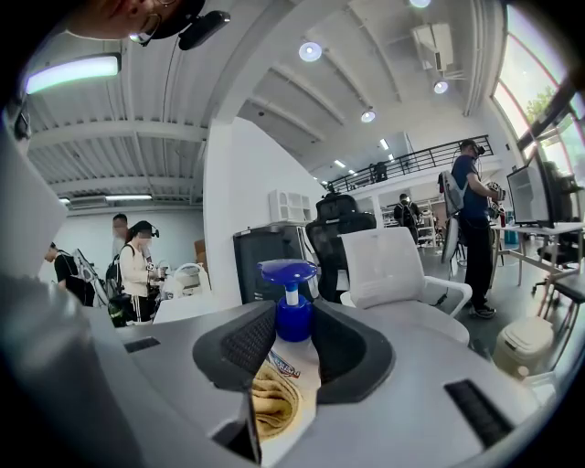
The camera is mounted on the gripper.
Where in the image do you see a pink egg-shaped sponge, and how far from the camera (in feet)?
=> I can't answer that: there isn't a pink egg-shaped sponge in the photo.
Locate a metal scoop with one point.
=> The camera can't see the metal scoop from here.
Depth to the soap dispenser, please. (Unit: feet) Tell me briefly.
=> About 0.3 ft.
